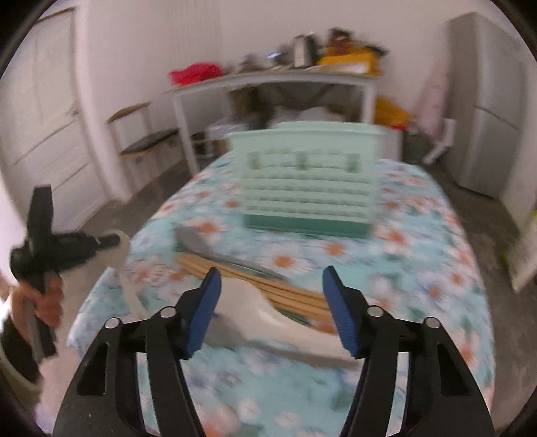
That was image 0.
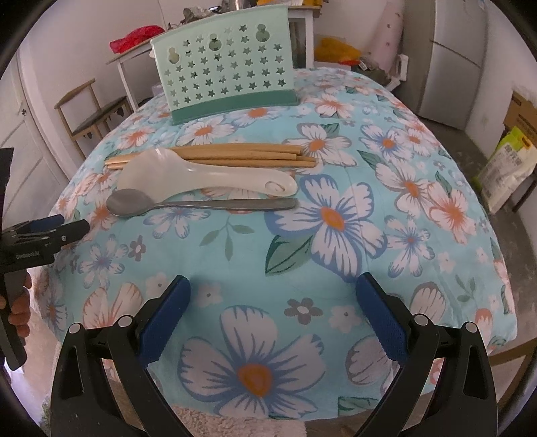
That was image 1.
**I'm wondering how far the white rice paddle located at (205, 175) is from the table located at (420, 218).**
~167 mm.

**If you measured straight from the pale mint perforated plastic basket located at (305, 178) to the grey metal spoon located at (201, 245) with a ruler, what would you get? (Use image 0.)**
~165 mm.

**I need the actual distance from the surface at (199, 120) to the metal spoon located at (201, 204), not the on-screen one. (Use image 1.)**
~151 mm.

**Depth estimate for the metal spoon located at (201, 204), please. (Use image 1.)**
~137 mm.

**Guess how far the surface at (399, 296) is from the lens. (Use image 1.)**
~91 mm.

